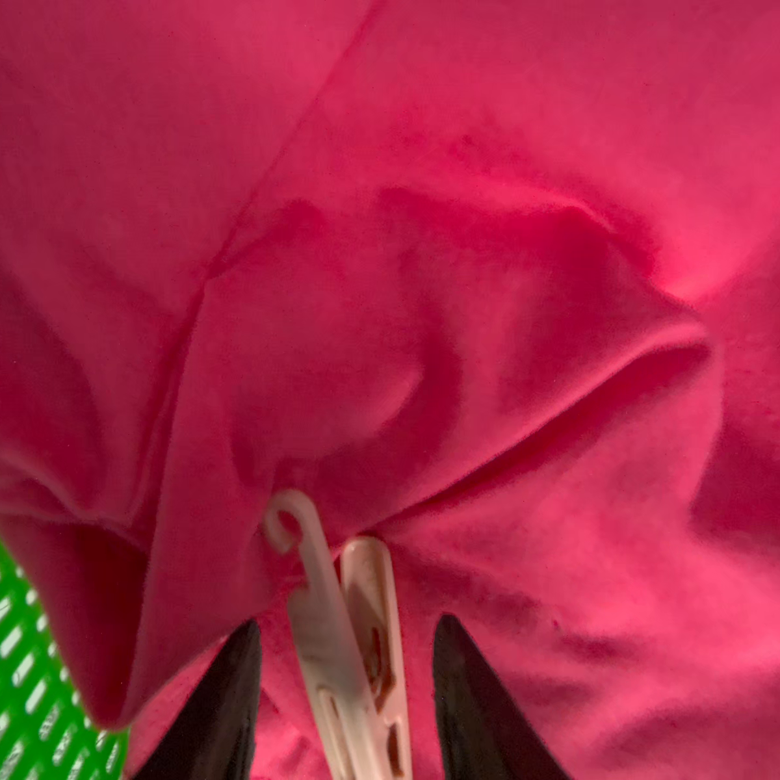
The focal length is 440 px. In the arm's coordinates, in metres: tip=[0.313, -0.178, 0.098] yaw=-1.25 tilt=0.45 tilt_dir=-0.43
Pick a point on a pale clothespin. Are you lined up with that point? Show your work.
Pale clothespin: pixel (351, 676)
Where the gripper would land: (342, 635)
Offset right in the picture ≈ 0.000 m
Offset up in the picture ≈ -0.003 m
Picture right, in the arm's axes = (cos(yaw), sin(yaw)) = (cos(-1.25), sin(-1.25)) = (0.315, -0.949)
Picture up, in the arm's axes = (-sin(yaw), cos(yaw)) = (0.949, 0.315)
Move = offset right × picture right + offset up × picture up = 0.000 × (0.315, -0.949) + (-0.003) × (0.949, 0.315) = (-0.003, -0.001) m
New position = tip + move = (0.313, -0.178) + (-0.003, -0.001) = (0.310, -0.179) m
Length of the move = √((-0.003)² + (-0.001)²) = 0.003 m
Lined up (within 0.02 m)? 0.003 < 0.02, so yes
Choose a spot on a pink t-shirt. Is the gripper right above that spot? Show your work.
Pink t-shirt: pixel (454, 269)
Where the gripper would land: (342, 635)
Offset right in the picture ≈ 0.020 m
Offset up in the picture ≈ 0.071 m
Picture right, in the arm's axes = (cos(yaw), sin(yaw)) = (cos(-1.25), sin(-1.25)) = (0.315, -0.949)
Picture up, in the arm's axes = (-sin(yaw), cos(yaw)) = (0.949, 0.315)
Move = offset right × picture right + offset up × picture up = 0.020 × (0.315, -0.949) + 0.071 × (0.949, 0.315) = (0.074, 0.003) m
New position = tip + move = (0.313, -0.178) + (0.074, 0.003) = (0.387, -0.175) m
Length of the move = √(0.074² + 0.003²) = 0.074 m
Lined up (within 0.02 m)? 0.074 ≥ 0.02, so no
